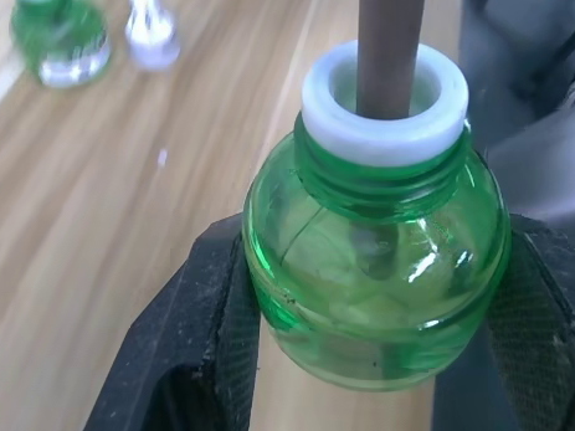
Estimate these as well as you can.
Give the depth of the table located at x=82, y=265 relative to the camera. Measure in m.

0.229 metres

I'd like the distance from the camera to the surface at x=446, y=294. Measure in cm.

6.9 centimetres

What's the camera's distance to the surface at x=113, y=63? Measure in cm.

28.4 centimetres

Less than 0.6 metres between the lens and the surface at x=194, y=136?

Yes

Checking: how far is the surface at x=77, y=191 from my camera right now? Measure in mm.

245 millimetres

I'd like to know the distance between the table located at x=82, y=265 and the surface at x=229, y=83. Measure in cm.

12.5 centimetres

